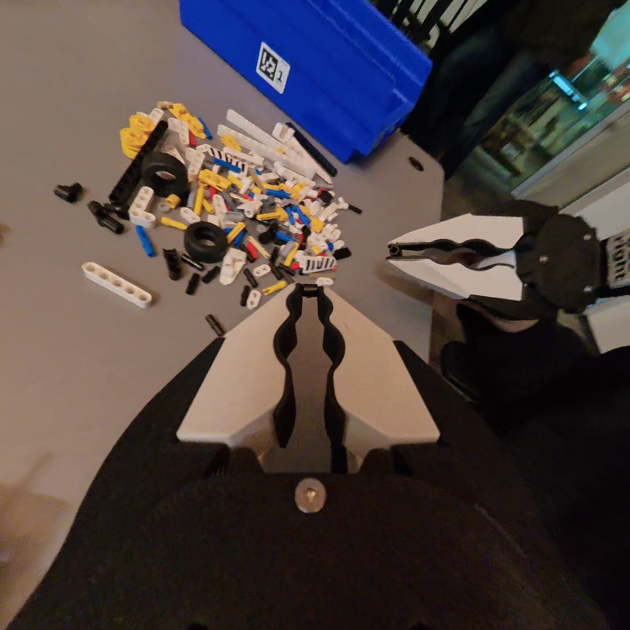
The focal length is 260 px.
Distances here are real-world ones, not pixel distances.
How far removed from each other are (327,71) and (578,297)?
0.324 metres

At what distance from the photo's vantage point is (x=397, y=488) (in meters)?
0.051

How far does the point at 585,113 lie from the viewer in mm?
3565

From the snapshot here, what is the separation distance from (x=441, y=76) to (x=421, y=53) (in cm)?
160.5

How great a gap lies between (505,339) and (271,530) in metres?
0.325

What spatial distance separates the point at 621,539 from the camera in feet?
0.584

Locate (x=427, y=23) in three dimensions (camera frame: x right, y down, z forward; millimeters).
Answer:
(462, -1196, 1084)

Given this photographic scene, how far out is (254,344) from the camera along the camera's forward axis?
0.093 meters

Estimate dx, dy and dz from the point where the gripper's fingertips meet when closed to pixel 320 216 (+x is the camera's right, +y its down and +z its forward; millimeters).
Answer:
(5, -86, 118)

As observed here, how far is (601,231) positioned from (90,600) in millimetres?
3394

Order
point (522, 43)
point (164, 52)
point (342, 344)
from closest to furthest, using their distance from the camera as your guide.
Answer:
1. point (342, 344)
2. point (164, 52)
3. point (522, 43)

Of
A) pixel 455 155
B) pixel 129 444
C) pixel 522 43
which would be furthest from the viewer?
pixel 455 155

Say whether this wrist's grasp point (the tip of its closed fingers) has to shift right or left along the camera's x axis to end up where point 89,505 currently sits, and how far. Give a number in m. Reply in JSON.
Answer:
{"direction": "left", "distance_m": 0.048}

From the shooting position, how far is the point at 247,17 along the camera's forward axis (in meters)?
0.289

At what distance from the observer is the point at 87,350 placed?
14.3 centimetres

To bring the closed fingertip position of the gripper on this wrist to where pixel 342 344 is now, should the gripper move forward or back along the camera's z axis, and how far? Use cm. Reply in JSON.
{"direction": "back", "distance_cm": 5.7}

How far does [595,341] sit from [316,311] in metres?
2.983

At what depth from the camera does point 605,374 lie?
0.844ft

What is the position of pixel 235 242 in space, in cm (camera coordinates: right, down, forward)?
(-6.4, -5.8, 21.2)

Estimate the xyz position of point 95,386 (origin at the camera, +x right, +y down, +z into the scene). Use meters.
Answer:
(-0.114, 0.037, 0.138)

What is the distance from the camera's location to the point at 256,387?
77 millimetres

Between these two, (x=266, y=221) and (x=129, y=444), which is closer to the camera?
(x=129, y=444)

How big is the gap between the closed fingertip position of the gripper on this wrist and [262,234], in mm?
96

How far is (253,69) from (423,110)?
1.855 meters

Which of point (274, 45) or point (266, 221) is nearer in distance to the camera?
point (266, 221)

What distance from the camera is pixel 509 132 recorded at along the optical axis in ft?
11.803

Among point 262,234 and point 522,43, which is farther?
point 522,43
